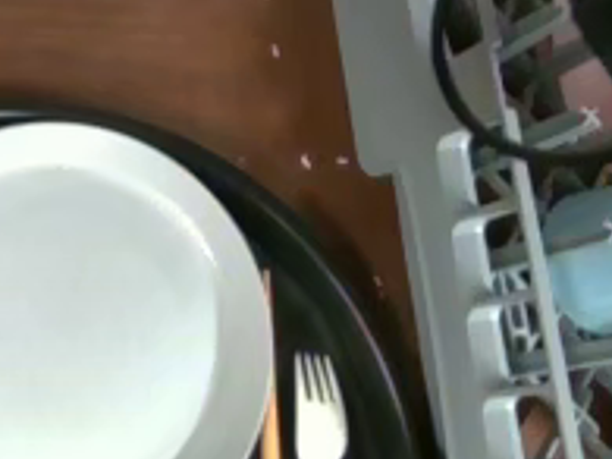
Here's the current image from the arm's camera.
- How far is pixel (x=293, y=290) from me, looking through this camera? Report lengths in cm. Digits only.
= 49.5
- How far is pixel (x=51, y=218) from me, looking through this camera? Report lengths in cm. Digits only.
= 44.1
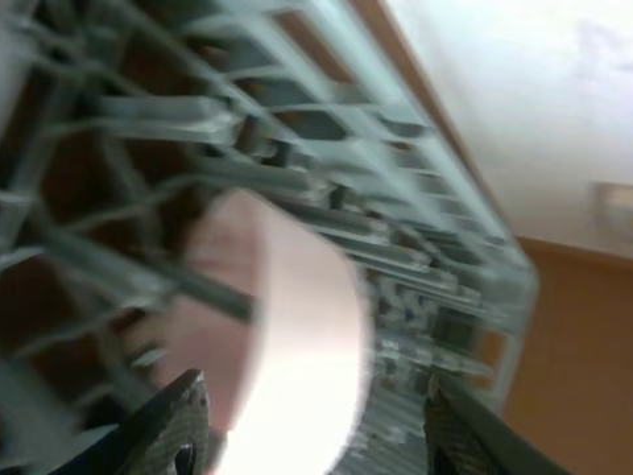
- How far is pixel (x=496, y=129) from me, looking through this camera? Report lengths in cm. Digits only.
= 42.8
- How far is pixel (x=157, y=182) from me, looking through this camera? Report lengths in cm. Digits only.
= 19.9
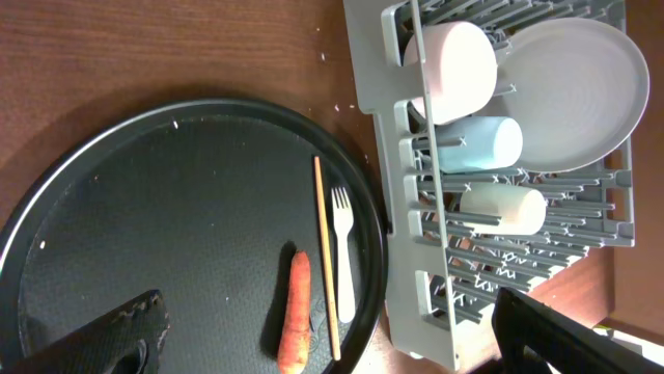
- How far is pixel (x=578, y=28) from me, looking through this camera? Report lengths in cm. Digits only.
= 38.5
- How far is pixel (x=220, y=193) from me, looking through this camera? Report lengths in cm. Digits only.
= 33.0
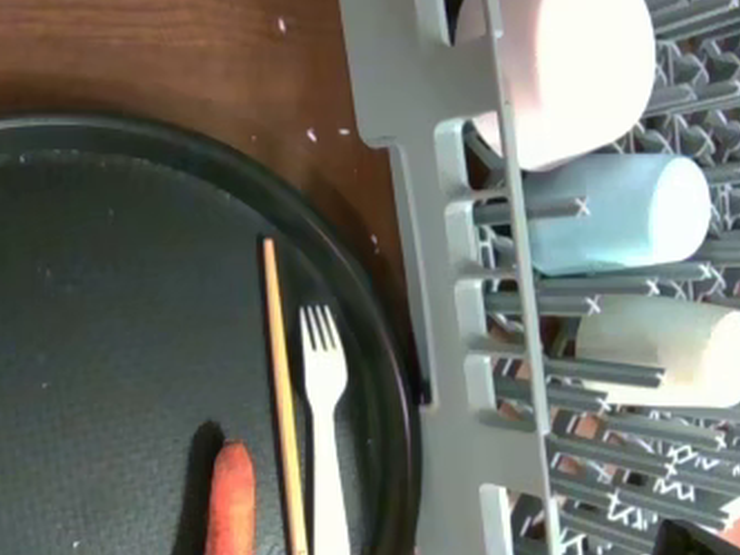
- How far is pixel (x=101, y=411) from me, looking through this camera? Report lengths in cm. Digits only.
= 32.8
- How far is pixel (x=206, y=99) from me, looking through this camera? Report lengths in cm. Digits only.
= 36.3
